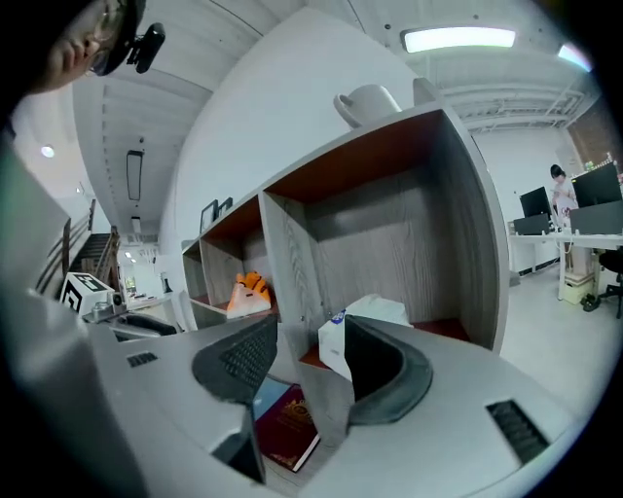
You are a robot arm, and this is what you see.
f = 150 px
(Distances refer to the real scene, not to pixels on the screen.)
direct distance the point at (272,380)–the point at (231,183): 75.9 cm
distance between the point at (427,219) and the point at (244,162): 55.1 cm
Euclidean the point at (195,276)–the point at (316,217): 64.5 cm
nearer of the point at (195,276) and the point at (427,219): the point at (427,219)
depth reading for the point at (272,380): 41.3 cm
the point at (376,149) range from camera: 15.2 cm
